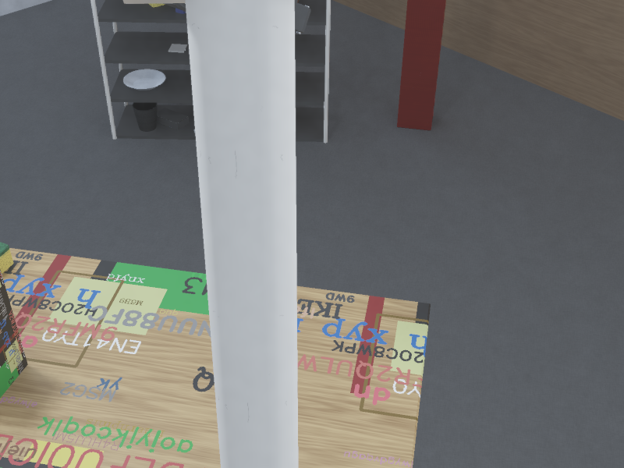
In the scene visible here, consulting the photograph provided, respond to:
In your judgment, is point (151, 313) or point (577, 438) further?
point (577, 438)

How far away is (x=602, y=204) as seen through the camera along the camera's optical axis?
259.1 cm

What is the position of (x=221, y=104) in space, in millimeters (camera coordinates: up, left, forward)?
(48, 33, 312)

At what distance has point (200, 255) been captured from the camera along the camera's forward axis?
2.380 metres

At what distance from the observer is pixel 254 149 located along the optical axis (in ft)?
1.055

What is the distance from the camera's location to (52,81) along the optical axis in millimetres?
3179

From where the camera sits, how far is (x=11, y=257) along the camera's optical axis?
39.94 inches

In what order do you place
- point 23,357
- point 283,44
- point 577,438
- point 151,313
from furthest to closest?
1. point 577,438
2. point 151,313
3. point 23,357
4. point 283,44

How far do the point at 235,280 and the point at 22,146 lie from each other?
266.0 cm

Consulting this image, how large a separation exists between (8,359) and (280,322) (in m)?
0.577

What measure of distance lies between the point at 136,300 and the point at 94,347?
0.269ft

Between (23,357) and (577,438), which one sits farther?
(577,438)

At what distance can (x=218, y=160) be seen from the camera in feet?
1.069

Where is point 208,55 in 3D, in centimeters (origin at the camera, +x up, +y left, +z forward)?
(6.5, 3.8, 30.5)

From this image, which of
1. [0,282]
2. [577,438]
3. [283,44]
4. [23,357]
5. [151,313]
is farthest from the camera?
[577,438]

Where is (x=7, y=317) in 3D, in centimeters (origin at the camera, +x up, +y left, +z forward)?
(-8.4, 30.5, 84.0)

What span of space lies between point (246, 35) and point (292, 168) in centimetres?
6.4

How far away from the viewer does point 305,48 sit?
276.3 centimetres

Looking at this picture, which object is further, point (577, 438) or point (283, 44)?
point (577, 438)

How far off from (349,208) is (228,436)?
2169 millimetres

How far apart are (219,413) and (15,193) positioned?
238.1cm

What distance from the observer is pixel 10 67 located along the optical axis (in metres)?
3.265

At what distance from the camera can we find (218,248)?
0.349 m
